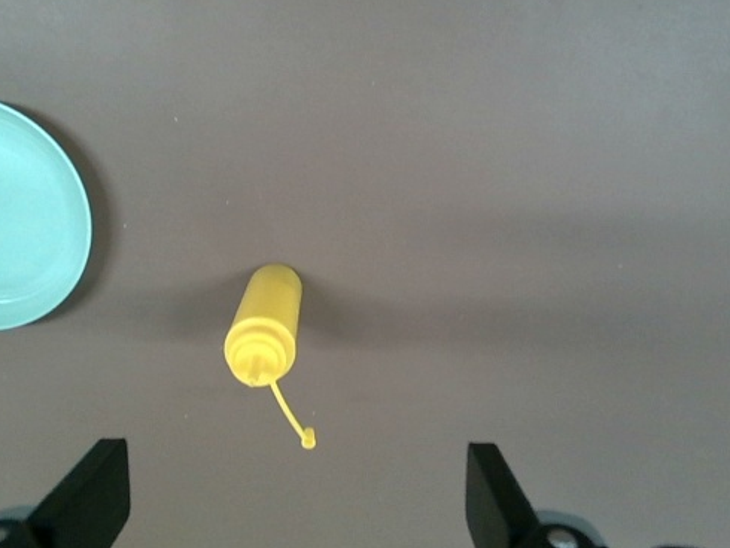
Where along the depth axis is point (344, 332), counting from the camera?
0.532m
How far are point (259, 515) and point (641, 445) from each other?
0.389m
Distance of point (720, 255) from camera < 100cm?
yes
